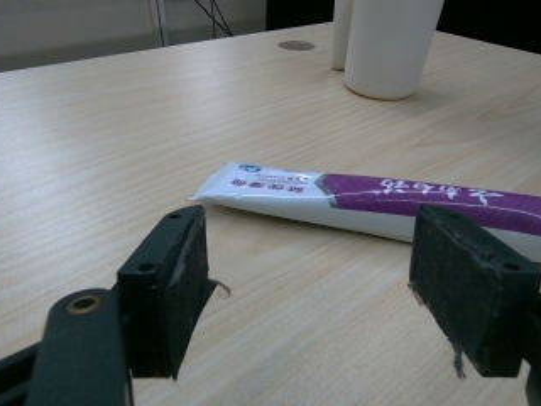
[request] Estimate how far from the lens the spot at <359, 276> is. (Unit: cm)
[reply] approximately 16.6 centimetres
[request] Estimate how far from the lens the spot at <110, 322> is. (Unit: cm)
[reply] approximately 6.3 centimetres
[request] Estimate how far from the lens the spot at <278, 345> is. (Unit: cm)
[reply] approximately 13.8 centimetres
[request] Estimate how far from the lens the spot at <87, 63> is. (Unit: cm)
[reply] approximately 39.3 centimetres
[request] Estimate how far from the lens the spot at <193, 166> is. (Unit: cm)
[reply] approximately 23.5 centimetres
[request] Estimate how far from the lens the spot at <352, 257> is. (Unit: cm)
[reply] approximately 17.4 centimetres
